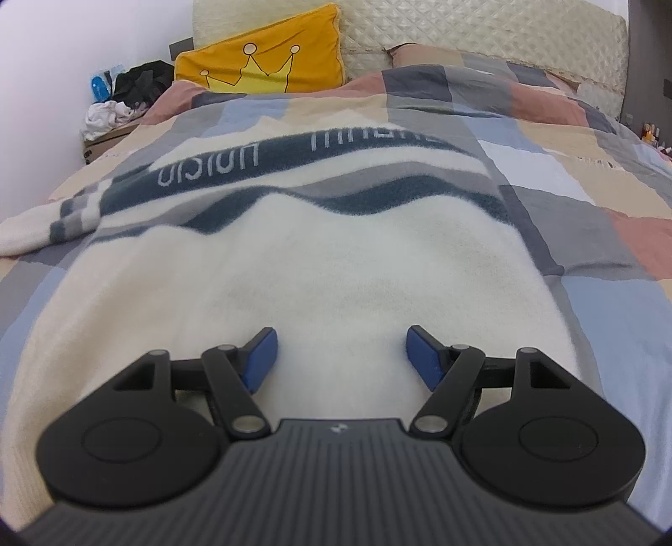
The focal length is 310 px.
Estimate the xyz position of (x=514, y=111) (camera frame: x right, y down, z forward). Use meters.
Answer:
(0.426, -0.379, 0.628)

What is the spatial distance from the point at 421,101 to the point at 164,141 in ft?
2.04

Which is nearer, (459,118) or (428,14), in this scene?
(459,118)

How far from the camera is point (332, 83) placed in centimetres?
85.6

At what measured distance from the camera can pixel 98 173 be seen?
51.6cm

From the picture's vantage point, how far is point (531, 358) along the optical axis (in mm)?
77

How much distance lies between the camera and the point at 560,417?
5.0 centimetres

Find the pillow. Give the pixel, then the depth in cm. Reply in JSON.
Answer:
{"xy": [261, 63], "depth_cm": 82.7}

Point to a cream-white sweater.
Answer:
[336,261]

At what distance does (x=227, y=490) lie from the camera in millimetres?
38

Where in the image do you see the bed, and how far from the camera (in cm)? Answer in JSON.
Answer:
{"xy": [588, 219], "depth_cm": 30.7}

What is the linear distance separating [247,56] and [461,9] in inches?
29.55

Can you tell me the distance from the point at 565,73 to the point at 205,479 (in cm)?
133.0

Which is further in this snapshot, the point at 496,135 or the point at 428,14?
the point at 428,14

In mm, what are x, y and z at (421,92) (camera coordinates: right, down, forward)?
(192, -422, 671)

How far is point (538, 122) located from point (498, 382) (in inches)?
31.46

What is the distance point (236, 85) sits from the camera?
2.748 ft

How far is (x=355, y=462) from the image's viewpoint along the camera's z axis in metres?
0.05

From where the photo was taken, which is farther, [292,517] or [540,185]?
[540,185]

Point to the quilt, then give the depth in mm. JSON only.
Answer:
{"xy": [566, 139], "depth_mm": 550}

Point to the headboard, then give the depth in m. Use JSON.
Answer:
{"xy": [462, 30], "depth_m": 0.786}

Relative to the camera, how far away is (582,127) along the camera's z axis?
1.897ft
